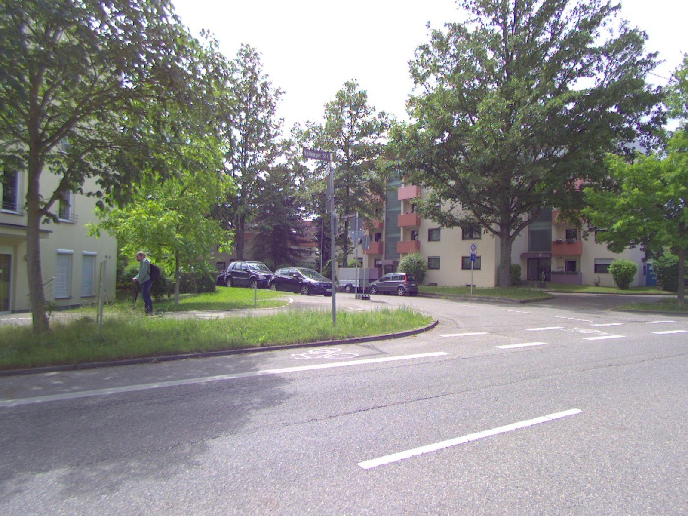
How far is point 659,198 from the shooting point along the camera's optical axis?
21.4 m

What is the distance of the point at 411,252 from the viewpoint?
136ft

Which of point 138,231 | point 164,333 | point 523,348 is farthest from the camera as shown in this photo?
point 138,231

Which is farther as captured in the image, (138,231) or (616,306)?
(616,306)

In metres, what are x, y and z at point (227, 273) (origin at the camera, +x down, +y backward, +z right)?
(0.95, -27.19, -7.62)

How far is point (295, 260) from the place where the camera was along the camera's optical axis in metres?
44.2

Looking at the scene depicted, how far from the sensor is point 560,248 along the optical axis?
39.2m

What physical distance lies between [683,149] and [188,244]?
2117 cm

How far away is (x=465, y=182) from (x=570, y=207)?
8.28m

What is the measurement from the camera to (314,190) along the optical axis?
3256 centimetres

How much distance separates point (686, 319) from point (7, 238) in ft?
79.4

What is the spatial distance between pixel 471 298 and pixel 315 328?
1525 cm

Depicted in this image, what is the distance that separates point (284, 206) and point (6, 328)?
1549 inches

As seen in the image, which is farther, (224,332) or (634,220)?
(634,220)

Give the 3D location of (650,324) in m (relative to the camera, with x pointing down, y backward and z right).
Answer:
(1.91, -13.02, 9.10)

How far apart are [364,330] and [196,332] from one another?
12.2 ft

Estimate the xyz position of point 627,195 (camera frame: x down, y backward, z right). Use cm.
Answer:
(-264, -1933, 1251)

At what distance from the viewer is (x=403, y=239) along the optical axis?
1728 inches

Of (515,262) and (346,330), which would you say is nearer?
(346,330)

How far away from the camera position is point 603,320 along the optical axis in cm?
1389

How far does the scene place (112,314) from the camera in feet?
28.4

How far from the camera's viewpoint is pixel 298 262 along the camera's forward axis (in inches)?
1731

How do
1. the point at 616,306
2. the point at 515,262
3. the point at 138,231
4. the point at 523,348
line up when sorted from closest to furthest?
the point at 523,348 < the point at 138,231 < the point at 616,306 < the point at 515,262
